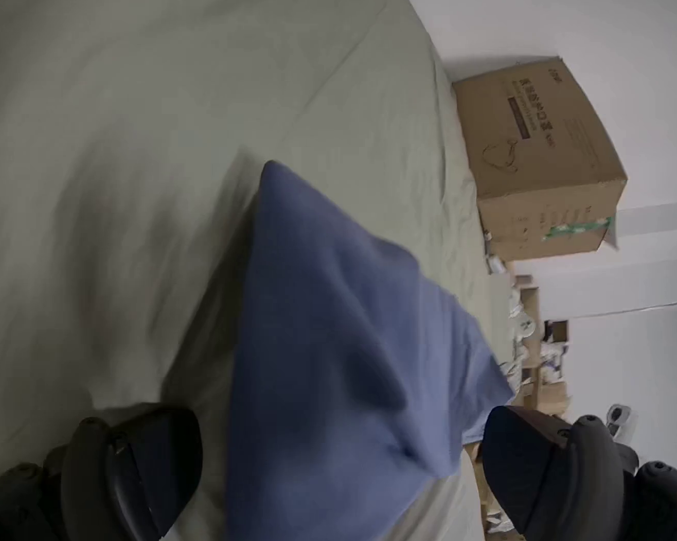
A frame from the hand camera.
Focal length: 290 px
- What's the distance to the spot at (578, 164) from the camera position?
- 62.4 cm
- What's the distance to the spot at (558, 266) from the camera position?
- 239.7 cm
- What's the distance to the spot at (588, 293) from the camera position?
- 219.0 cm
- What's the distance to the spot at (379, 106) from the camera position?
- 21.2 cm
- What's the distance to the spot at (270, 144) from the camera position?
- 11.1 cm
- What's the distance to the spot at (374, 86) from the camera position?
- 20.9 cm
